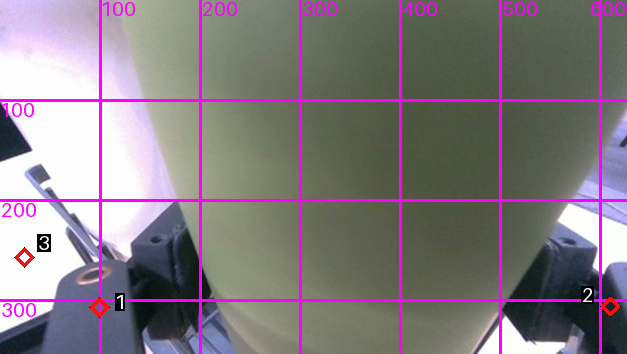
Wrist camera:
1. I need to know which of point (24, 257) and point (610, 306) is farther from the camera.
Point (24, 257).
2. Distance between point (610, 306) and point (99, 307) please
Roughly 9.3 cm.
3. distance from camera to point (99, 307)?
Roughly 5.5 cm.
